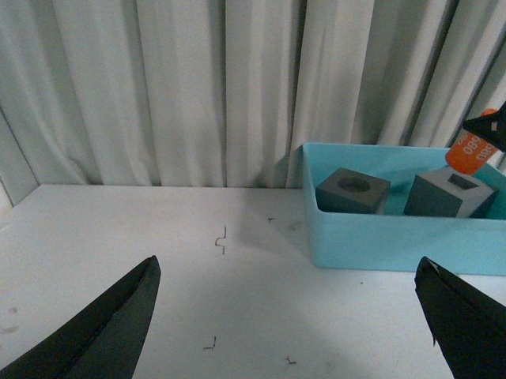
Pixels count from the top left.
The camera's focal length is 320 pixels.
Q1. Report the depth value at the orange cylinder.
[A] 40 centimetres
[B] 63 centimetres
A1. [A] 40 centimetres

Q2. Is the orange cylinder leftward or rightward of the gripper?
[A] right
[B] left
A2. [A] right

